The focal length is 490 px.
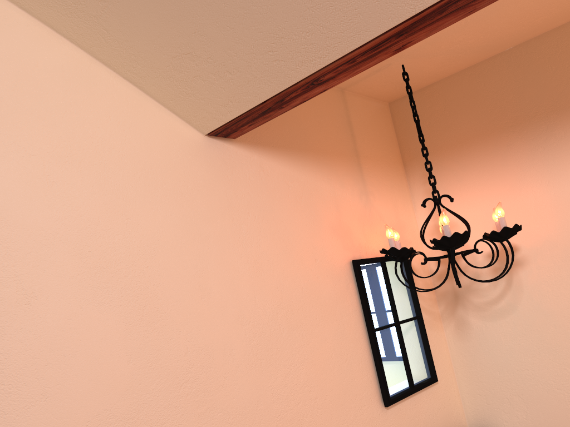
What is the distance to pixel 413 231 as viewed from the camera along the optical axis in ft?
8.63

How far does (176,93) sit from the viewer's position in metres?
1.61

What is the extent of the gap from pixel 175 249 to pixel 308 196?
2.38ft

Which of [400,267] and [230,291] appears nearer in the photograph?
[230,291]

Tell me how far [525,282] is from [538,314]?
155 millimetres

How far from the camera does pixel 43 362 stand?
4.02ft

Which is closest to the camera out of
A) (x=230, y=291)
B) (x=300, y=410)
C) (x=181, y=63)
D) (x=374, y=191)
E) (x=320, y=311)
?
(x=181, y=63)

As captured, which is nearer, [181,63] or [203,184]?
[181,63]

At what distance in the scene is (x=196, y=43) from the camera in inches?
55.6

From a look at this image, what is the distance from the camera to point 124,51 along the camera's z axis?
58.9 inches

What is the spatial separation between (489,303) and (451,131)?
35.1 inches

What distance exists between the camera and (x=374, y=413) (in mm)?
2068

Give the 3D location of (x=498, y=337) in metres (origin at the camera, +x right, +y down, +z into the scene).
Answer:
(1.04, 0.51, 2.41)

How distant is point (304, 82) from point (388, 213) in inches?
47.0

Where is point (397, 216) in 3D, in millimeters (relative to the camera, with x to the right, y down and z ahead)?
(584, -86, 2556)

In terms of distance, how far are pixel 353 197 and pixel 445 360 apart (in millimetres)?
998

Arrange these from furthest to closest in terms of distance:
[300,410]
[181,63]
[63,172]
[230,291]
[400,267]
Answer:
[400,267]
[300,410]
[230,291]
[181,63]
[63,172]

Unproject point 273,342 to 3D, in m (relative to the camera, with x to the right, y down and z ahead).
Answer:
(-0.04, 0.39, 1.76)

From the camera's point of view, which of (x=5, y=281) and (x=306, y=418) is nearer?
(x=5, y=281)

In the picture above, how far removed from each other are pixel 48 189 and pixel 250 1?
0.73 meters

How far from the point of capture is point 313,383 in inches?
73.2

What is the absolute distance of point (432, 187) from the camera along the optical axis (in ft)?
7.06

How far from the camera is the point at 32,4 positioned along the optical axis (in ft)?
4.60
